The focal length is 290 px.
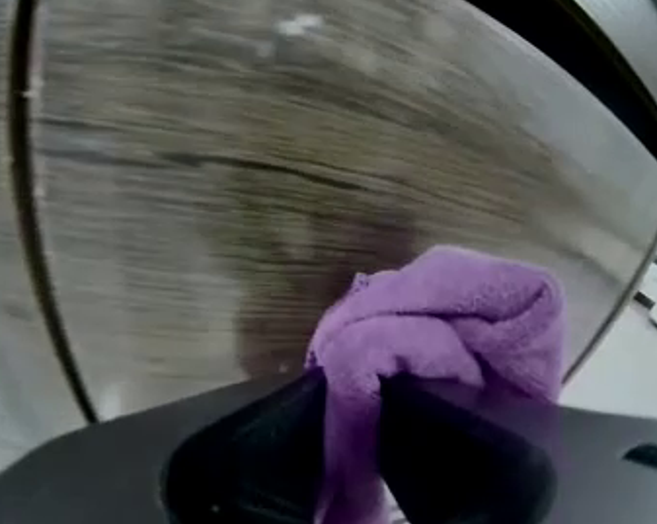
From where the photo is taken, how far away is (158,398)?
4.68 inches

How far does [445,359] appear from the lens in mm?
84

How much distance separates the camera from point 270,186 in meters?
0.080

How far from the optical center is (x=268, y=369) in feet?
0.397

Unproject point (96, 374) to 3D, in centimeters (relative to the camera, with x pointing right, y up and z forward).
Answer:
(-9.8, -5.0, 10.5)

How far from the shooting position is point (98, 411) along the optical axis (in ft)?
0.384

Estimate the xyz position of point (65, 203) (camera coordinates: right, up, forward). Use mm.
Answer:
(-76, 15, 68)

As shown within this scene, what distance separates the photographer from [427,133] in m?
0.084

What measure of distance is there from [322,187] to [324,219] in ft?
0.033

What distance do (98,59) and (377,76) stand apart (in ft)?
0.242

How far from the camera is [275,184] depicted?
0.080 m

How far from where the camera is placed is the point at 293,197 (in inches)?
3.29

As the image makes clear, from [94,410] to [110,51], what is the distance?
151 mm

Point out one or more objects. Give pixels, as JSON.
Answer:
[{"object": "cloth", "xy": [463, 324]}, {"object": "wood-grain cabinet door", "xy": [295, 98]}]
